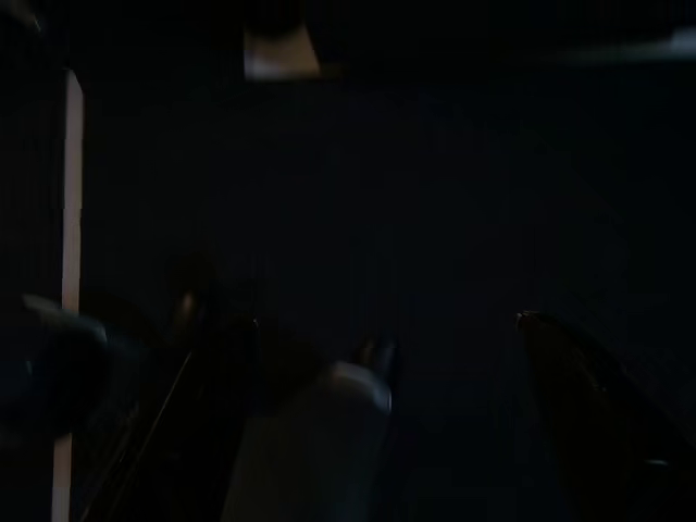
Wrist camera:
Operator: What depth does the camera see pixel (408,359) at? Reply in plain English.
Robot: I'd say 60.9 cm.
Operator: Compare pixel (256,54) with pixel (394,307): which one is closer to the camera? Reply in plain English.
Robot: Pixel (394,307) is closer to the camera.
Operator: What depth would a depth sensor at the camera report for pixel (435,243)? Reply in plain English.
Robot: The camera is 62.7 cm from pixel (435,243).
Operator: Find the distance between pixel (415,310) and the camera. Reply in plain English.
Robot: Roughly 61.8 cm.
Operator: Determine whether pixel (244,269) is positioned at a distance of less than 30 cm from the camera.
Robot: Nope
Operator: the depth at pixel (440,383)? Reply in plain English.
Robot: Its depth is about 59.7 cm.
